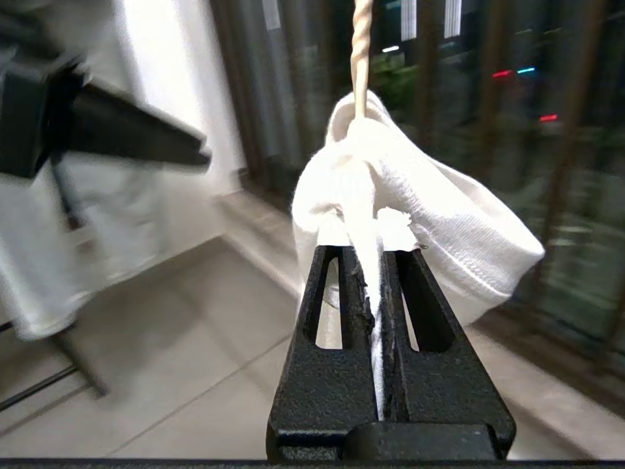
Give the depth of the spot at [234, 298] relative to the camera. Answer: 149 centimetres
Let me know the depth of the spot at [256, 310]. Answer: 142 centimetres
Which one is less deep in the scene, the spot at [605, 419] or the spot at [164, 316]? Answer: The spot at [605, 419]
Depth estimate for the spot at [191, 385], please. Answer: 120 centimetres
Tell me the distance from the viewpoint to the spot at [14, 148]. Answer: 22 centimetres
